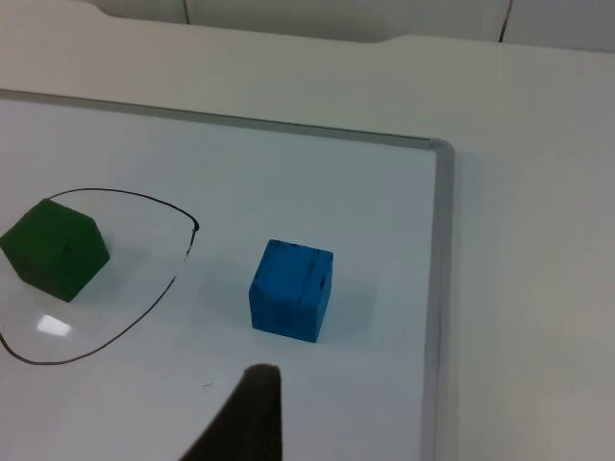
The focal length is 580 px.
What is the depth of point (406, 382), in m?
0.403
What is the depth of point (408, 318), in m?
0.436
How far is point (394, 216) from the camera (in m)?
0.503
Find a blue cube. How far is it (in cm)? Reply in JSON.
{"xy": [292, 290], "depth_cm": 39.3}
